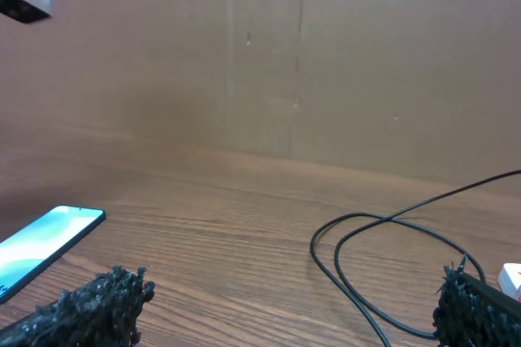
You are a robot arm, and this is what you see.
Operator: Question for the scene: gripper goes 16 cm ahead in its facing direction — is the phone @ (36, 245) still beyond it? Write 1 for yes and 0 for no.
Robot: 1
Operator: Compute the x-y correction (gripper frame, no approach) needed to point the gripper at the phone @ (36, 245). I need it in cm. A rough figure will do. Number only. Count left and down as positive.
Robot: 30, 16
